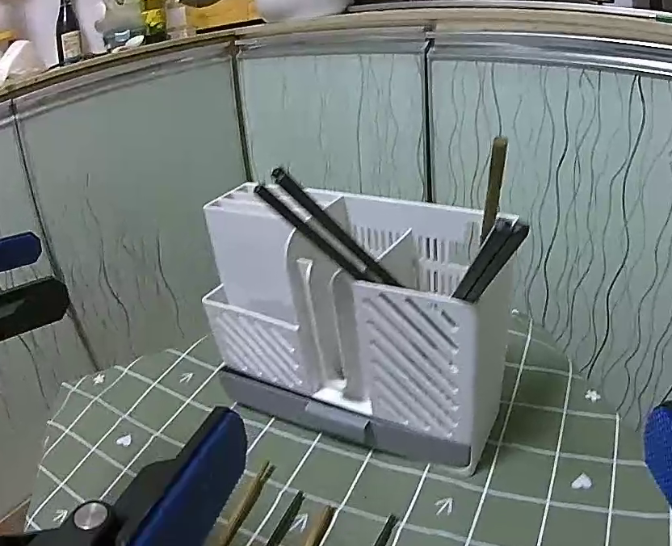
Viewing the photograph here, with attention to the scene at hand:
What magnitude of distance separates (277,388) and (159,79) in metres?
0.659

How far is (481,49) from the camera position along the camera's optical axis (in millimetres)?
561

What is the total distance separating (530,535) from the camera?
0.958ft

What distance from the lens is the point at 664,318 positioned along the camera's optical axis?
524 millimetres

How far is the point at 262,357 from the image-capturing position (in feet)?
1.328

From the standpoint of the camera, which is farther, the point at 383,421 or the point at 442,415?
the point at 383,421

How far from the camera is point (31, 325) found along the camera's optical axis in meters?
0.176

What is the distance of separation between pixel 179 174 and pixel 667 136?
811 mm

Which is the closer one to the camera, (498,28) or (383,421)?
(383,421)

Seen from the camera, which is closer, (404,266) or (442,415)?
(442,415)

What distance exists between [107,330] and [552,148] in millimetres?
813

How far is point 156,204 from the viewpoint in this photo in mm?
890

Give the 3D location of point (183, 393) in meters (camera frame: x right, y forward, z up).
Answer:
(-0.157, 0.476, -0.118)

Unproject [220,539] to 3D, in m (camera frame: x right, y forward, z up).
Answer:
(-0.094, 0.322, -0.192)

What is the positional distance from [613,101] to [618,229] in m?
0.158

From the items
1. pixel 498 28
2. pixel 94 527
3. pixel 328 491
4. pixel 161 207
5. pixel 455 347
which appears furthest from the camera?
pixel 161 207

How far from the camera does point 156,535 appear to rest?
0.073 metres

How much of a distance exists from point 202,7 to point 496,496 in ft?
4.200

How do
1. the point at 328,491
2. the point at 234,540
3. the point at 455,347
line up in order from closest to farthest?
the point at 455,347, the point at 234,540, the point at 328,491

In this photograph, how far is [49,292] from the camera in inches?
7.22

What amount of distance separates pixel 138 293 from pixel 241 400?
561mm

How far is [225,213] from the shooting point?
1.262 ft

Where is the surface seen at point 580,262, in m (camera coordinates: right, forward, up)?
(0.313, 0.586, 0.014)
